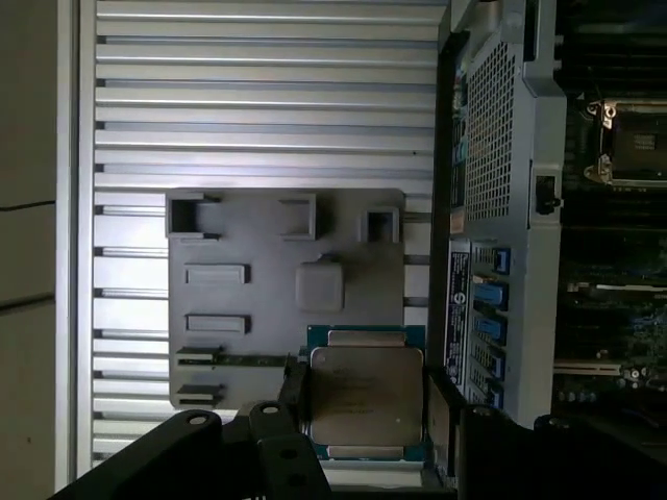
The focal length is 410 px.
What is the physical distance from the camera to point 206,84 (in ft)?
1.249

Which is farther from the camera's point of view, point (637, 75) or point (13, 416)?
point (13, 416)

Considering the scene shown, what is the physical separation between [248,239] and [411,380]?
0.255 meters

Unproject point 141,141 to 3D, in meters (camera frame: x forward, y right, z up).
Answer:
(0.384, -0.182, 0.107)

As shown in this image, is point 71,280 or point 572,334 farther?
point 71,280

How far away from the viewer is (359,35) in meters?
0.375

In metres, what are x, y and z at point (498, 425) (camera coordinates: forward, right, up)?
(0.106, 0.043, -0.044)

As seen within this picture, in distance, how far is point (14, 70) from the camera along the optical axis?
3.941ft

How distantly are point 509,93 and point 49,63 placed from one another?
1.425 meters

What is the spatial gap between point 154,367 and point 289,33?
0.338 m

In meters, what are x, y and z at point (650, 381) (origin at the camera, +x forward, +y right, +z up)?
(0.361, 0.280, -0.112)

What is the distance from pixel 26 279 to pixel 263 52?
4.028 feet

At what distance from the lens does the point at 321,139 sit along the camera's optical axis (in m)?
0.380

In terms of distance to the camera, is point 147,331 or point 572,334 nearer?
point 572,334

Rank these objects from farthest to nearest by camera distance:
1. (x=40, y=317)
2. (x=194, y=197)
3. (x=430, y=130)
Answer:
1. (x=40, y=317)
2. (x=430, y=130)
3. (x=194, y=197)

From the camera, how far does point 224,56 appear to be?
379 millimetres

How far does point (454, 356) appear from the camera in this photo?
0.363 meters

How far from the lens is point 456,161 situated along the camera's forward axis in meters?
0.345

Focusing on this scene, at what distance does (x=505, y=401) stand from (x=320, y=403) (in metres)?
0.128

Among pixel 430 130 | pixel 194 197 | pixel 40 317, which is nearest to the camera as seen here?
pixel 194 197

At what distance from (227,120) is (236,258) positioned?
0.424 ft

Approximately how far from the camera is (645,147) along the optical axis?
1.157 ft

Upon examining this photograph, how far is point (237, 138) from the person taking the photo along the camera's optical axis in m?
0.382
